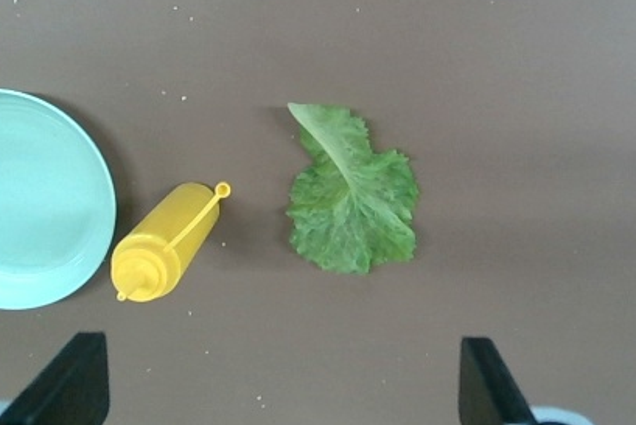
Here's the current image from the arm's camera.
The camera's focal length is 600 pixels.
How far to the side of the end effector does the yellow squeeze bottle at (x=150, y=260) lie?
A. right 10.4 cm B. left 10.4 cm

B

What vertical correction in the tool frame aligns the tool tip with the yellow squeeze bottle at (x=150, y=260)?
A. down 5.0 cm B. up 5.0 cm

A

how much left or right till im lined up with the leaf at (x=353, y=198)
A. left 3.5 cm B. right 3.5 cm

B

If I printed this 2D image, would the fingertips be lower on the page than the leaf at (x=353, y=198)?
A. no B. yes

B

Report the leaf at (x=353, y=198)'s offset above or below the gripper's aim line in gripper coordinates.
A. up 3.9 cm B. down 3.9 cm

B

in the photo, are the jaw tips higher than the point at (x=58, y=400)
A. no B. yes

B

